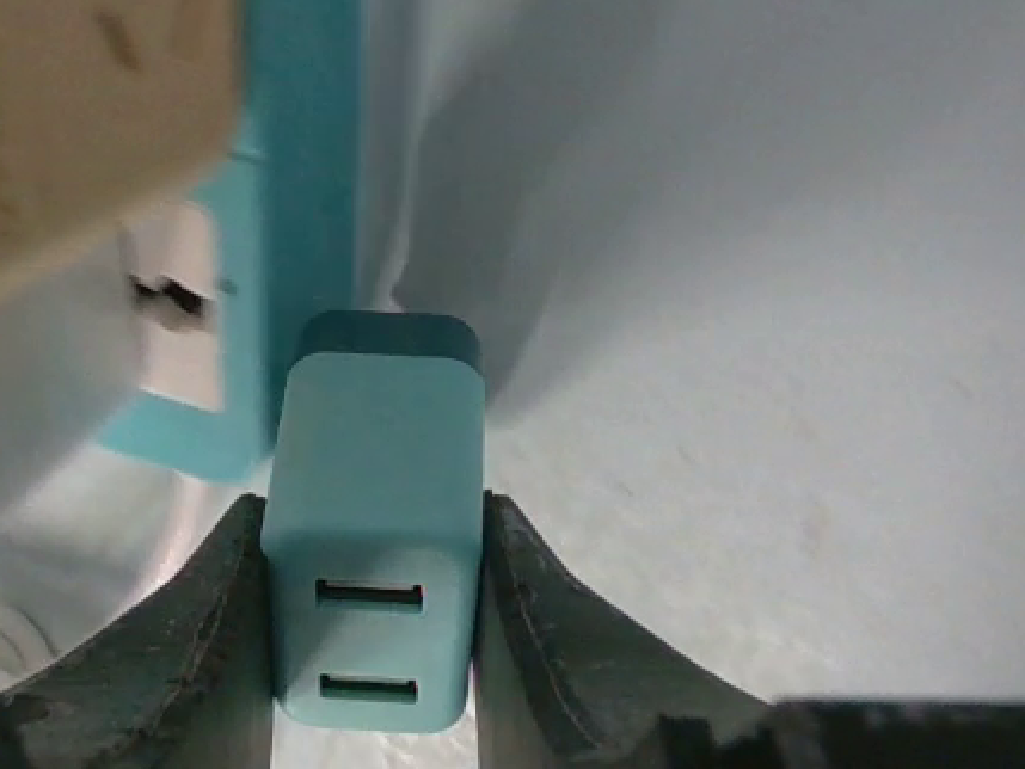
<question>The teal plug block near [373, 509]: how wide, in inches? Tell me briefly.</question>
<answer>1.0 inches or so.</answer>
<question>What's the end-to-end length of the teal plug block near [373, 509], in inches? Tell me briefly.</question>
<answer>2.2 inches or so.</answer>
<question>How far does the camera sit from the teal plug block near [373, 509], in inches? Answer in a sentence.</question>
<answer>That's 4.7 inches.</answer>
